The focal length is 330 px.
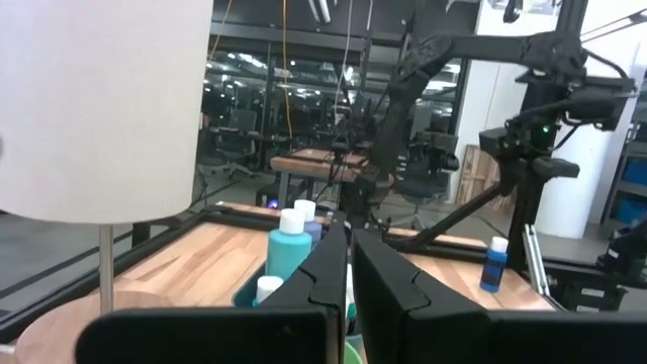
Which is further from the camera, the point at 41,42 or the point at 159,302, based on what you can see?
the point at 159,302

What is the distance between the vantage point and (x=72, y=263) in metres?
2.128

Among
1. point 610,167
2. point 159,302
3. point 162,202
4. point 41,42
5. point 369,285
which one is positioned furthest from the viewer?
point 610,167

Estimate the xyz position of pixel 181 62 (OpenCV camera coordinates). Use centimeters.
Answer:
(-12.2, -10.4, 27.6)

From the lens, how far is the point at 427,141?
86.63 inches

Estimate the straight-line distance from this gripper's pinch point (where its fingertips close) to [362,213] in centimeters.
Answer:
65.1

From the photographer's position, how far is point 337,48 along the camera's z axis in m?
3.570

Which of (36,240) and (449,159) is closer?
(449,159)

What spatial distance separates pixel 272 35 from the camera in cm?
359.8

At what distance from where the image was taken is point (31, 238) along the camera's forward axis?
2.385 m

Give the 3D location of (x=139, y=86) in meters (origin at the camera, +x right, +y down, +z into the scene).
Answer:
(-0.144, -0.076, 0.252)

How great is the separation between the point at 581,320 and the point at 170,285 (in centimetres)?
55.3

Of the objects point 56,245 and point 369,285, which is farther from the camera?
point 56,245

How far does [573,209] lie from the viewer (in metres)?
3.255

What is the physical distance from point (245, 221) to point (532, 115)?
2.064 ft

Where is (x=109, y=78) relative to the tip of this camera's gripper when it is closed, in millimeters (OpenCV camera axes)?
(-169, -98, 129)

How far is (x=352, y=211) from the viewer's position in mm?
762

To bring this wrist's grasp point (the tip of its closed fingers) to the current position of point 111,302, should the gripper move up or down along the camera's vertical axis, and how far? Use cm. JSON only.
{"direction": "down", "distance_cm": 10.7}

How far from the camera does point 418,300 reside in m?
0.061

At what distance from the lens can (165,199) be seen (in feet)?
0.959

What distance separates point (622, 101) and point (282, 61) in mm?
3553

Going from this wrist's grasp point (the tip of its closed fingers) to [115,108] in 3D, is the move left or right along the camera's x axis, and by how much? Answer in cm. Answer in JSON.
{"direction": "left", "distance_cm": 16.8}

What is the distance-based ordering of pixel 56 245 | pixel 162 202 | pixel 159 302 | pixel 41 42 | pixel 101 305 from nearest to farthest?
pixel 41 42 < pixel 162 202 < pixel 101 305 < pixel 159 302 < pixel 56 245

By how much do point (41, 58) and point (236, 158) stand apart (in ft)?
12.184

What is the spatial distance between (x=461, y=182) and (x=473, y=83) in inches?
44.46

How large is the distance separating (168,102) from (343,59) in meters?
3.578

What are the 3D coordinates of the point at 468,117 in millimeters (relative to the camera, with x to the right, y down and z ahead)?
(1630, -768, 3715)
